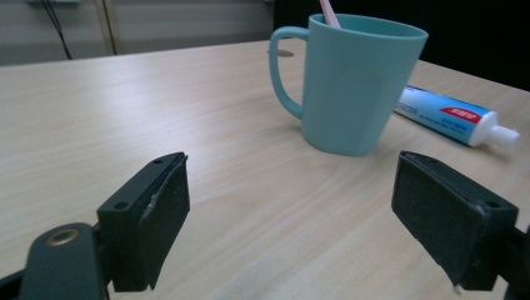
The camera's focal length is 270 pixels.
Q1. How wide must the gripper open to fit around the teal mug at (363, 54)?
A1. ~0.110 metres

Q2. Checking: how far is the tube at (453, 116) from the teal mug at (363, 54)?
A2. ~0.150 metres

